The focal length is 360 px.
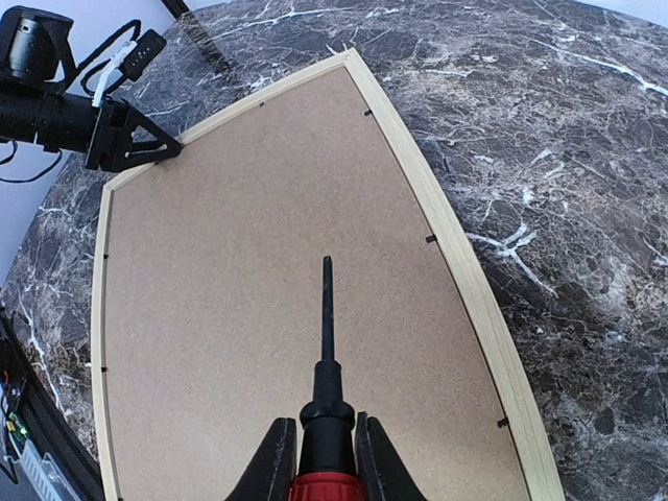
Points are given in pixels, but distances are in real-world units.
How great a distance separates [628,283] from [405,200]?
17.5cm

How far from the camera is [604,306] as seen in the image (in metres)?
0.186

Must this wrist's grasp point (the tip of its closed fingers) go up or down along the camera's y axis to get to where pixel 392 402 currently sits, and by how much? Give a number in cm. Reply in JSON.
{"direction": "down", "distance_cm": 3.8}

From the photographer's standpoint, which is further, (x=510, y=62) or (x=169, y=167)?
(x=169, y=167)

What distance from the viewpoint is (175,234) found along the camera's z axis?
1.029 feet

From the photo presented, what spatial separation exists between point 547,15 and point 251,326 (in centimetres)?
45.8

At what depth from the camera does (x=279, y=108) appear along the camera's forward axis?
332mm

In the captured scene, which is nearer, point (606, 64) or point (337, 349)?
point (337, 349)

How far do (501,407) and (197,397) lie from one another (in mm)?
207

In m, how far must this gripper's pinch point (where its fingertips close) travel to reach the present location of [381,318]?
0.133

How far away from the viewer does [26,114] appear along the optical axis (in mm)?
230

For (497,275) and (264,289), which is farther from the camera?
(264,289)

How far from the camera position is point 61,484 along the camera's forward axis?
0.264m

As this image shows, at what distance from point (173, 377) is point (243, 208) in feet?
0.493

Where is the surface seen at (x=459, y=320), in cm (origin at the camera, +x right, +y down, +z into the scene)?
(8.2, 4.2, 20.5)

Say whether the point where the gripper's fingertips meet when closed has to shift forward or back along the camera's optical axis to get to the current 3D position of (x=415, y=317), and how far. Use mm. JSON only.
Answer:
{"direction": "forward", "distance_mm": 120}

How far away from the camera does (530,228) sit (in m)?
0.226

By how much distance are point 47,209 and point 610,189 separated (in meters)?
0.756

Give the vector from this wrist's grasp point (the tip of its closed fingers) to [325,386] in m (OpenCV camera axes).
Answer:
(0.000, -0.013, 0.005)

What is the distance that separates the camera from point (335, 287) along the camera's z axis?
23.9 cm

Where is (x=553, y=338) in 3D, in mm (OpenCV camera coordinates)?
(147, 56, 193)

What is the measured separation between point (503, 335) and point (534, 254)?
6.8 centimetres

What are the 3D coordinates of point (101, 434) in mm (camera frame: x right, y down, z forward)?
(-201, 166, 250)

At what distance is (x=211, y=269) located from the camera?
28.2cm

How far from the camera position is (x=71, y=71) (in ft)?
0.833
